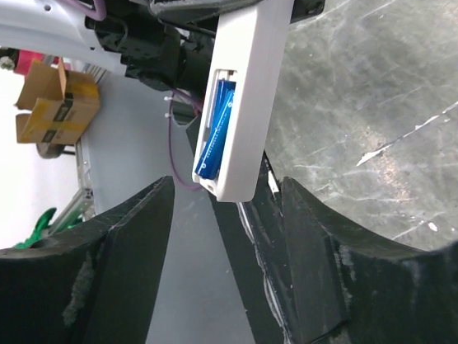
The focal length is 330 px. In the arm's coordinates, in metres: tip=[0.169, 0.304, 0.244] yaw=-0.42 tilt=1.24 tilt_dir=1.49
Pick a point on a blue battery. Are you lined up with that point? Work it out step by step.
Blue battery: pixel (209, 162)
Going straight down, the gripper lands at: (230, 184)
Gap right in the picture ≈ -0.010 m
Gap up in the picture ≈ 0.011 m
Picture right, in the arm's axes = (cos(yaw), sin(yaw)) = (cos(-0.42), sin(-0.42)) = (0.913, -0.408)
Picture up, in the arm's axes = (-sin(yaw), cos(yaw)) = (0.408, 0.913)
Move = gap right × picture right + gap up × picture up = -0.010 × (0.913, -0.408) + 0.011 × (0.408, 0.913) = (-0.005, 0.014) m
New position = tip + move = (0.169, 0.304) + (-0.005, 0.014) = (0.164, 0.318) m
Distance to move = √((-0.005)² + 0.014²) = 0.015 m
Lined up (within 0.02 m)? 0.015 < 0.02, so yes
